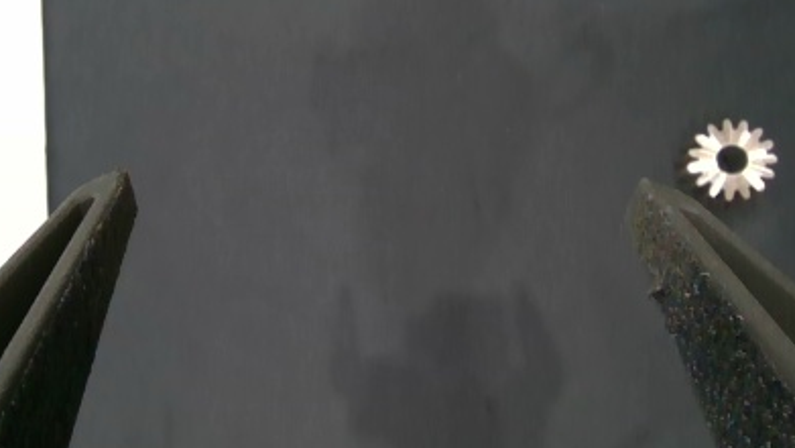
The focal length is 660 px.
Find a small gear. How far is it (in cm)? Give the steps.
Location: (730, 157)
Edge pixels: (726, 200), (737, 127)
Apparent size = √((737 − 726)² + (200 − 127)²) = 74 px
Physical size ≈ 3.9 cm
Depth = focal length × physical size ÷ apparent size = 660 × 3.9 ÷ 74 = 34.8 cm
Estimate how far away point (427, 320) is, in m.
0.395
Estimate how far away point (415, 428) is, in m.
0.391
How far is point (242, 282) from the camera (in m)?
0.420
